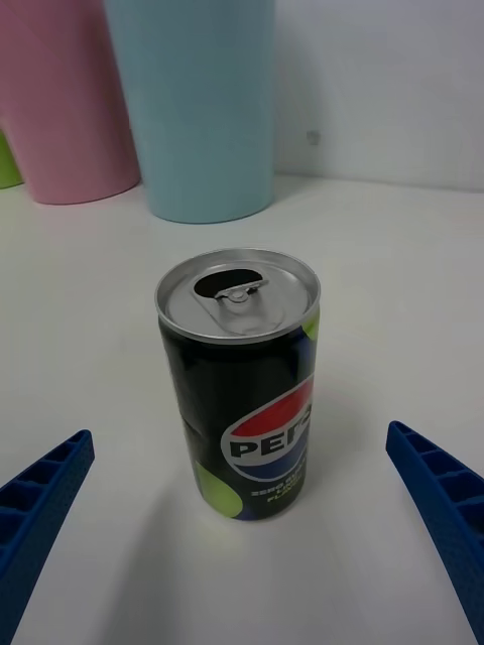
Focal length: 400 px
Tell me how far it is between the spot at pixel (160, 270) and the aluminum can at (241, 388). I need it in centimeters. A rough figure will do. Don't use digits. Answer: Twenty-five centimetres.
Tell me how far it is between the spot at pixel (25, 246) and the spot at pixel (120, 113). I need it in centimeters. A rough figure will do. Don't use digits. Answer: Twenty centimetres.
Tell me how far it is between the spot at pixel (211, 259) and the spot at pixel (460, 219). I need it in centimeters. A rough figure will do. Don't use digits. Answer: Thirty-five centimetres.
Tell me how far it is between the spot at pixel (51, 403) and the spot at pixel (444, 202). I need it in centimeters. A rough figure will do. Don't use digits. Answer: Forty-three centimetres.
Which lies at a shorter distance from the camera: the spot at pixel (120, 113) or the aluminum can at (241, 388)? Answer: The aluminum can at (241, 388).
